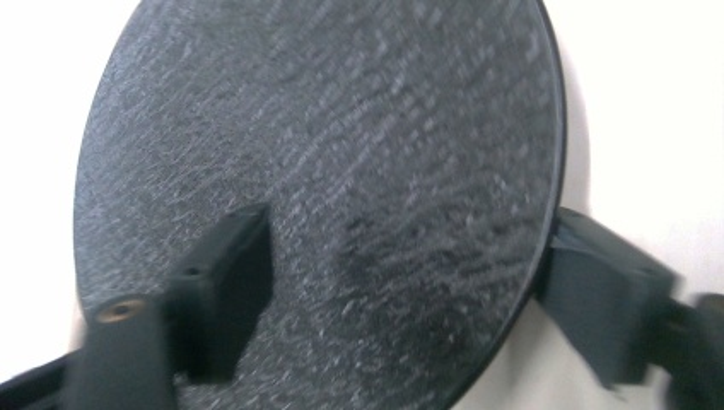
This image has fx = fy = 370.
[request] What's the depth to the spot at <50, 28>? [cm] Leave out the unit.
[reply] 28.1
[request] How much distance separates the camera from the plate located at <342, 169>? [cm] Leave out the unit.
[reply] 13.4
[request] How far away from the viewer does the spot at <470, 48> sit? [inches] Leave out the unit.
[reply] 4.6
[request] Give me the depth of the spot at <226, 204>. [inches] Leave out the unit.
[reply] 5.5
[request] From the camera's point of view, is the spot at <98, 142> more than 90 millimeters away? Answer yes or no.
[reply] Yes
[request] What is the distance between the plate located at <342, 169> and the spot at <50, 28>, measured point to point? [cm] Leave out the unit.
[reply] 30.1
